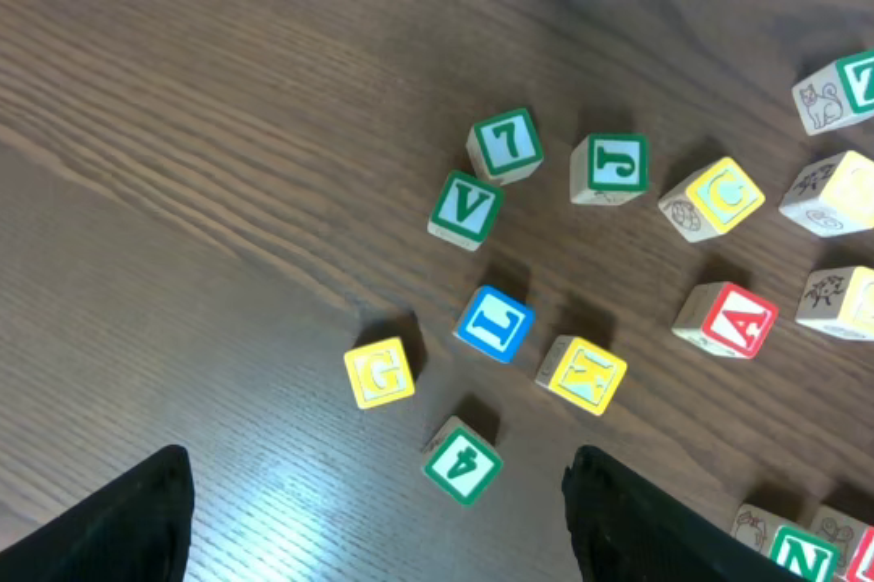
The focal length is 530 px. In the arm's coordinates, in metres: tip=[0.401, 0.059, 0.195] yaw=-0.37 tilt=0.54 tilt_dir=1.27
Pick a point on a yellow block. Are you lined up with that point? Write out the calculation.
Yellow block: pixel (376, 362)
Where the gripper would land: (383, 387)
Gap right in the image ≈ -0.004 m
Gap up in the image ≈ 0.012 m
Image right, in the arm's axes = (cos(yaw), sin(yaw)) = (cos(-0.37), sin(-0.37)) = (0.932, -0.362)
Image up, in the arm's axes = (-sin(yaw), cos(yaw)) = (0.362, 0.932)
Move = gap right × image right + gap up × image up = -0.004 × (0.932, -0.362) + 0.012 × (0.362, 0.932) = (0.001, 0.013) m
Target = tip + move = (0.401, 0.059) + (0.001, 0.013) = (0.402, 0.072) m
Distance to move = √(0.001² + 0.013²) = 0.013 m
Lined up (within 0.02 m)? 0.013 < 0.02, so yes
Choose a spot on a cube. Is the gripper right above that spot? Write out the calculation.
Cube: pixel (717, 196)
Where the gripper would land: (383, 387)
Gap right in the image ≈ 0.167 m
Gap up in the image ≈ 0.098 m
Image right, in the arm's axes = (cos(yaw), sin(yaw)) = (cos(-0.37), sin(-0.37)) = (0.932, -0.362)
Image up, in the arm's axes = (-sin(yaw), cos(yaw)) = (0.362, 0.932)
Move = gap right × image right + gap up × image up = 0.167 × (0.932, -0.362) + 0.098 × (0.362, 0.932) = (0.191, 0.031) m
Target = tip + move = (0.401, 0.059) + (0.191, 0.031) = (0.592, 0.090) m
Distance to move = √(0.191² + 0.031²) = 0.193 m
Lined up (within 0.02 m)? 0.193 ≥ 0.02, so no
